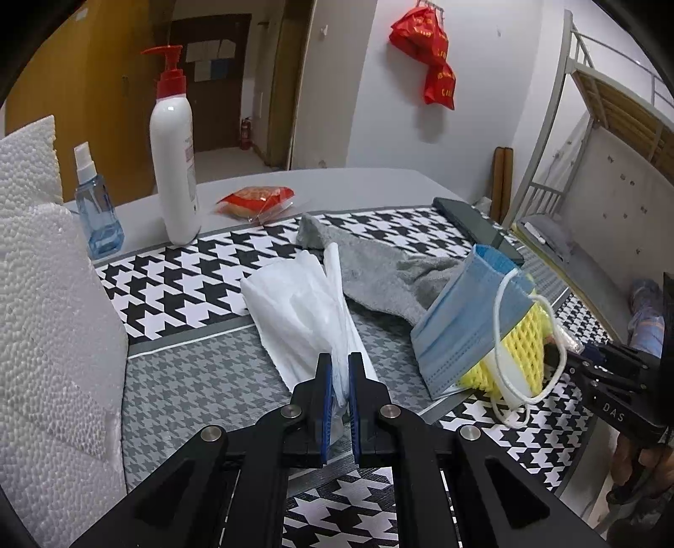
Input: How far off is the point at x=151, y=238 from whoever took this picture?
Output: 0.227 m
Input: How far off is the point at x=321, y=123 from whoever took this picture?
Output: 1.325 m
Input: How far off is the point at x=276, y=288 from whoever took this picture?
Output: 0.149 m
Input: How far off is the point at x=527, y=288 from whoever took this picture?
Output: 0.102 m
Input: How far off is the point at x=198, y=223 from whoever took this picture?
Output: 0.233 m
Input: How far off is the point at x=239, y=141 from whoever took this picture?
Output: 2.888 m
